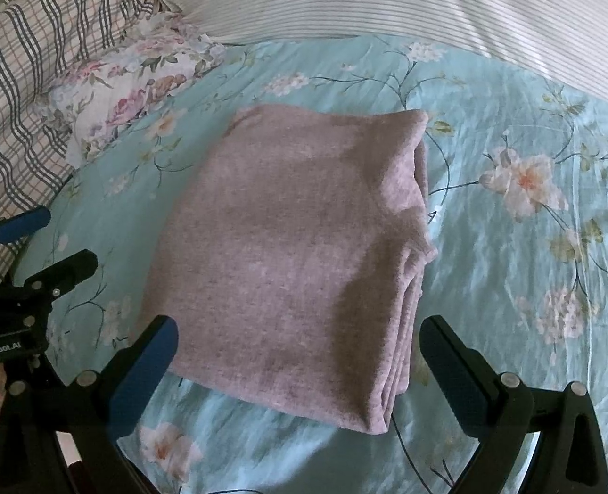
Operator: How long would a straight line from the pink garment at (295, 259) to the spot at pixel (213, 127) be?
(a) 582mm
(b) 306mm
(c) 161mm
Robot: (b) 306mm
Operator: Is the pink garment at (295, 259) at less than 300mm from the camera?
(a) No
(b) Yes
Robot: (b) Yes
Operator: What distance separates the spot at pixel (441, 358) from the camera?
(a) 89mm
(b) 175mm
Robot: (a) 89mm
Operator: From the camera's viewpoint, is the spot at pixel (213, 127) closer in than the spot at pixel (465, 307)?
(a) Yes
(b) No
Robot: (b) No
Operator: Report the depth value at the floral sheet at (536, 292).
(a) 76mm
(b) 172mm
(c) 114mm
Robot: (b) 172mm
Operator: I'd like to know which is nearer the camera: the spot at pixel (433, 462) or the spot at pixel (203, 212).
(a) the spot at pixel (203, 212)
(b) the spot at pixel (433, 462)
Robot: (b) the spot at pixel (433, 462)
Operator: Is the spot at pixel (378, 368) less than 80mm from the camera?
(a) Yes
(b) No
Robot: (b) No
Operator: Please report the distance between the lens and the spot at pixel (449, 170).
(a) 276mm
(b) 29mm
(c) 130mm
(d) 61mm
Robot: (a) 276mm
